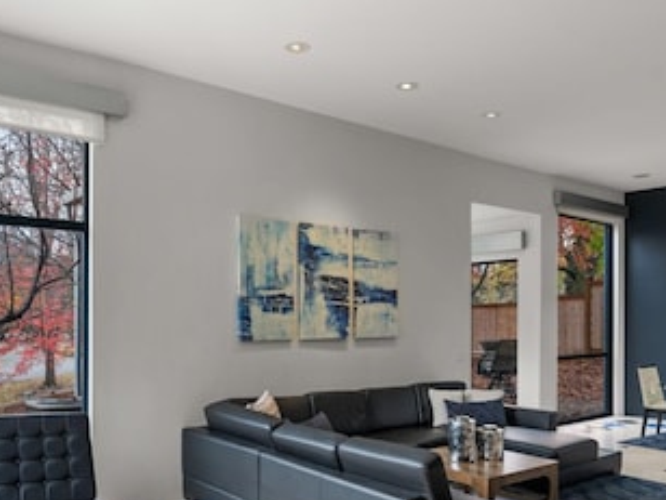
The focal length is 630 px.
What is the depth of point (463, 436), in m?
4.645
